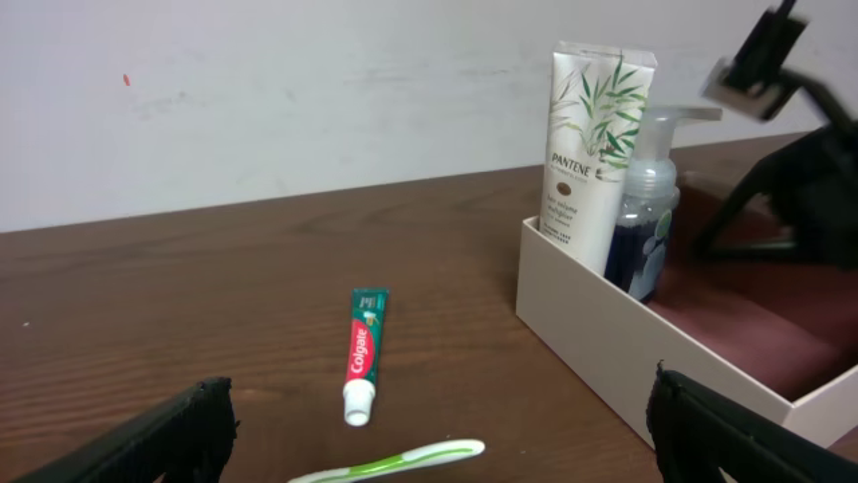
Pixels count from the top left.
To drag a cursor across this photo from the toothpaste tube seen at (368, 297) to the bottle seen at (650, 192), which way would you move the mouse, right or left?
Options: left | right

right

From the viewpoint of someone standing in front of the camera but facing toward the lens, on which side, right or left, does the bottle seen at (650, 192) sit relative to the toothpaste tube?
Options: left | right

left

